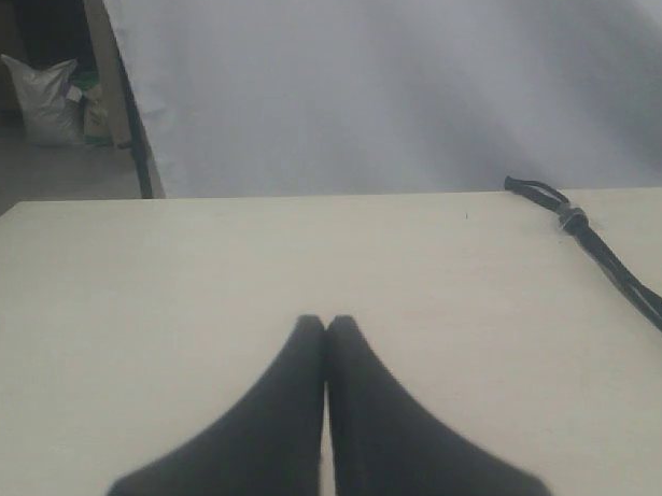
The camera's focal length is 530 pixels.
Q1. Give an estimate of the distance between the spot at pixel (535, 117) and the white bag at (42, 96).
A1. about 69.5 inches

Q2. Which one is deeper in the image, the spot at pixel (297, 129) or the white bag at (42, 96)?
A2. the white bag at (42, 96)

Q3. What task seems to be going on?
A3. No clear task is visible yet, though the gripper may be about to handle something on the table.

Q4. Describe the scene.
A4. A dark two-fingered gripper points out over a pale, mostly bare tabletop. A black looped cord with a toggle-like piece lies at the right. Behind the table hangs a pale grey sheet, with a whitish sack on the floor at the upper left.

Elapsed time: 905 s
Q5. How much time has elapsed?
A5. 905 seconds

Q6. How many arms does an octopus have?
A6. An octopus has eight arms.

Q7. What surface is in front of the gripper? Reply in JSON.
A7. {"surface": "tabletop", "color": "pale cream"}

